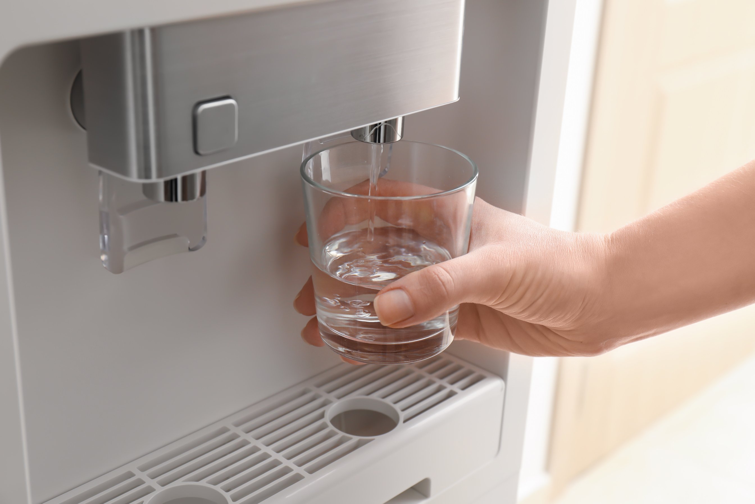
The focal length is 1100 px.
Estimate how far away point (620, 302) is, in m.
0.582
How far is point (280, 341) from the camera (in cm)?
60.1
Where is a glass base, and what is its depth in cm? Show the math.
Pixel: (386, 349)
Opposite edges: (323, 340), (447, 348)
Apparent span = sqrt((447 - 323)**2 + (348 - 340)**2) = 124 px
Real span ~ 5.9 cm
Depth = focal length * real span / apparent span = 1100 * 5.9 / 124 = 52.3 cm
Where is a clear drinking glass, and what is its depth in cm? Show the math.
Pixel: (383, 239)
Opposite edges: (365, 361), (398, 142)
Apparent span = sqrt((398 - 365)**2 + (361 - 142)**2) = 221 px
Real span ~ 10.6 cm
Depth = focal length * real span / apparent span = 1100 * 10.6 / 221 = 52.8 cm
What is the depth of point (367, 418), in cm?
60.9
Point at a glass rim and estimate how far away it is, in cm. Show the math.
Pixel: (389, 197)
Opposite edges: (302, 179), (479, 173)
Apparent span = sqrt((479 - 302)**2 + (179 - 173)**2) = 177 px
Real span ~ 8.2 cm
Depth = focal length * real span / apparent span = 1100 * 8.2 / 177 = 51.0 cm
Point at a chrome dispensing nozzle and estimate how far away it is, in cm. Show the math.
Pixel: (381, 131)
Opposite edges: (352, 136), (403, 128)
Apparent span = sqrt((403 - 352)**2 + (136 - 128)**2) = 52 px
Real span ~ 2.4 cm
Depth = focal length * real span / apparent span = 1100 * 2.4 / 52 = 50.8 cm
